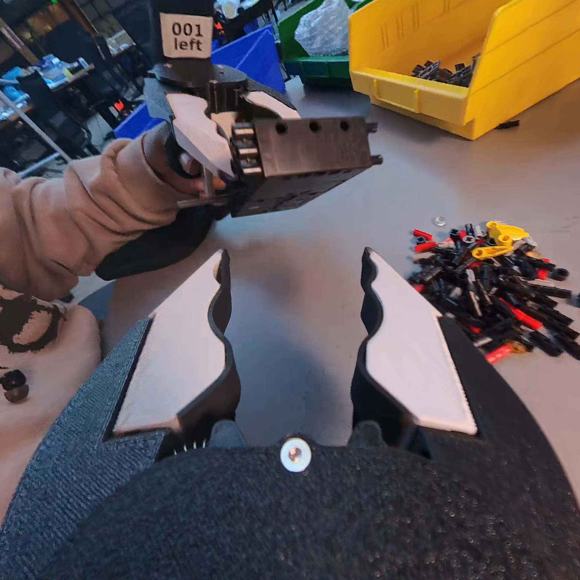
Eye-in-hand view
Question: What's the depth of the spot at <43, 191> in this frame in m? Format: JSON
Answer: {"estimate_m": 0.312}

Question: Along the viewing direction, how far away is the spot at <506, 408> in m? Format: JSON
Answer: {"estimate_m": 0.063}

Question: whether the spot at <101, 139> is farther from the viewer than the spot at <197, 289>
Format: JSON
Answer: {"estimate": true}

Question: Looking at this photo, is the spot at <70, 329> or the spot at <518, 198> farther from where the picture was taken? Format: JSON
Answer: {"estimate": "spot at <70, 329>"}

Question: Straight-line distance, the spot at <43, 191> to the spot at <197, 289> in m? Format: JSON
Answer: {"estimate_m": 0.338}

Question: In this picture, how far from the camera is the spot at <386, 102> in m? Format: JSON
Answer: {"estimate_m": 0.314}

